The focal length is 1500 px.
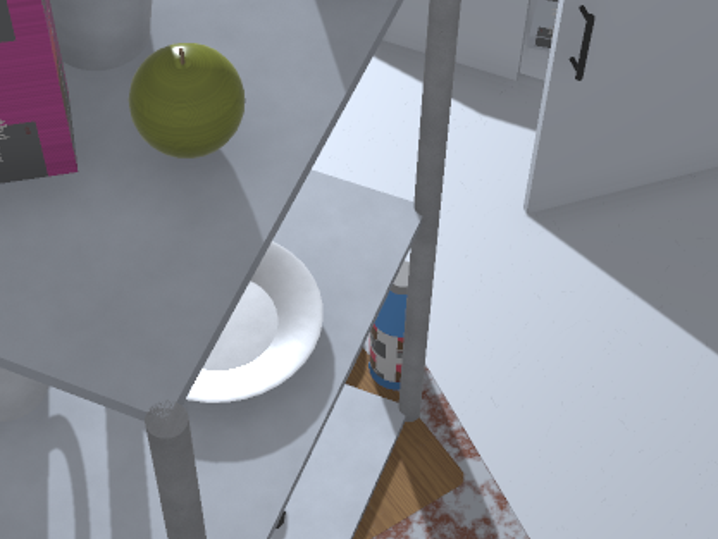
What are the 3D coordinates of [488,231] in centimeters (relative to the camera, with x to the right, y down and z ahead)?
(20.7, -6.1, 243.1)

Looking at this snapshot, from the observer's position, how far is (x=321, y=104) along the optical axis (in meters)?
0.867

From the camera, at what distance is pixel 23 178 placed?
82.8 cm

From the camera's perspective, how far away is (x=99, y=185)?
829 mm

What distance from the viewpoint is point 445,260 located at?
7.857 ft

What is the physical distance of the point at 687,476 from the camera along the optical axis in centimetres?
217.5

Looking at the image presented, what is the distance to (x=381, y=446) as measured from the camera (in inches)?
57.57

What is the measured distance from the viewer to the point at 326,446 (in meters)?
1.461

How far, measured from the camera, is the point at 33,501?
1065 mm

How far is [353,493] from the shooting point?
4.697ft
